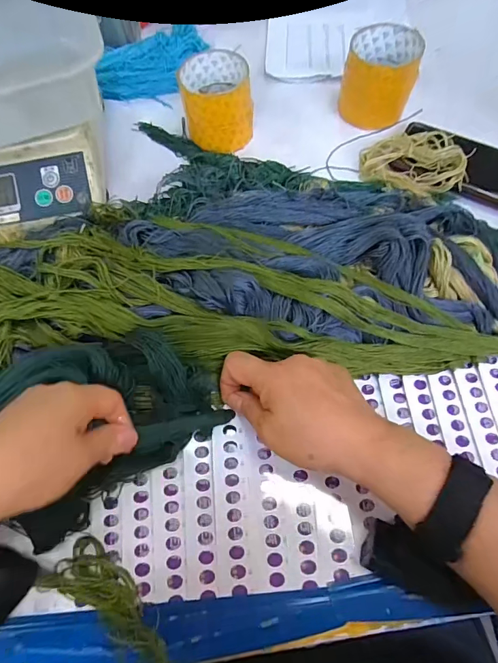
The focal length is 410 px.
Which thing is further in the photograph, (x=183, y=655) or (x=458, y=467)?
(x=183, y=655)

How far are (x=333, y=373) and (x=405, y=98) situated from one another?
364mm

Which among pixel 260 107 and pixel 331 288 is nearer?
pixel 331 288

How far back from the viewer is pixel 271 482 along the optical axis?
0.34m

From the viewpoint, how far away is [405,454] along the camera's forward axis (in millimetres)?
261

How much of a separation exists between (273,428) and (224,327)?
0.10 metres

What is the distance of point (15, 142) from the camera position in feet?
1.40

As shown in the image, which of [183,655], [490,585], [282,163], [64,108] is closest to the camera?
[490,585]

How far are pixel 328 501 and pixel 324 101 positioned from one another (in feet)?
1.59

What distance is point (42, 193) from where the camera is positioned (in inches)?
17.22

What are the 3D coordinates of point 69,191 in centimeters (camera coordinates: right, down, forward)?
(-19.6, -15.2, 44.0)

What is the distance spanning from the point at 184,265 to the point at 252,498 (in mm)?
206

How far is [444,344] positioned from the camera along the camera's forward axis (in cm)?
35.7

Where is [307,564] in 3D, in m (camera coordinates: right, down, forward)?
(0.046, 0.180, 0.314)

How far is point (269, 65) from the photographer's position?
563 millimetres

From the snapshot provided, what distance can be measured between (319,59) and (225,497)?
58.2 centimetres

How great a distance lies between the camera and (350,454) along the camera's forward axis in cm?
27.5

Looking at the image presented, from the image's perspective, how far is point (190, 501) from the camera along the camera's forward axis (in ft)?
1.10

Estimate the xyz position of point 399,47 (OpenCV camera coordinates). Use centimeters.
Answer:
(17.9, -33.8, 48.2)

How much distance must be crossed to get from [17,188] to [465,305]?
471mm

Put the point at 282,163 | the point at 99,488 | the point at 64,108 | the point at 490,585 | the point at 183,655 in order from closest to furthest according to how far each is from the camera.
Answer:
the point at 490,585 → the point at 183,655 → the point at 99,488 → the point at 64,108 → the point at 282,163

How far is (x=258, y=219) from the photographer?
398 millimetres

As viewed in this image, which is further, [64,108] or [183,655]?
[64,108]
